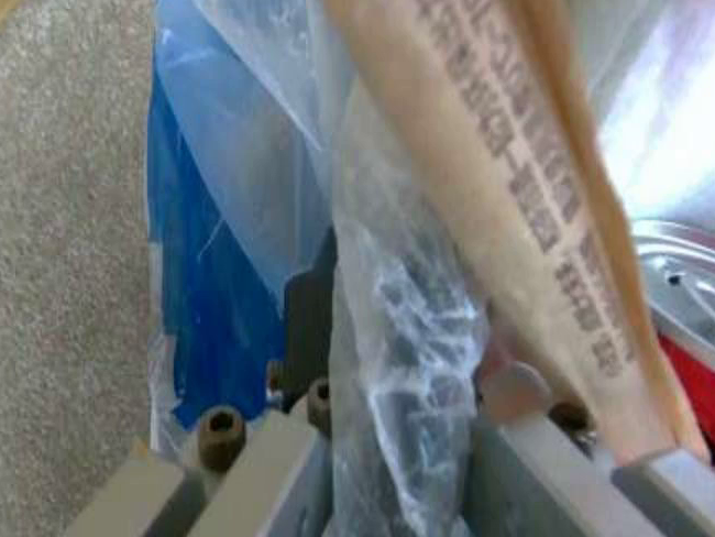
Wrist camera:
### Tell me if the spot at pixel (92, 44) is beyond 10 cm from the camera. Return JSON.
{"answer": true}

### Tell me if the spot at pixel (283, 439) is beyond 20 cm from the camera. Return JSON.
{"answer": false}

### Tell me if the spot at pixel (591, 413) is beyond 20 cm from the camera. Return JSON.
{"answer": false}

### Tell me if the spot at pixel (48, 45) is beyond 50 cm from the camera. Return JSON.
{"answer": false}

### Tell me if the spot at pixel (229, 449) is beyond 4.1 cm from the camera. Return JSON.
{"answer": true}

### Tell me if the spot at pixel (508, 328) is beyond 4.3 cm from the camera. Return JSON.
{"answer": true}

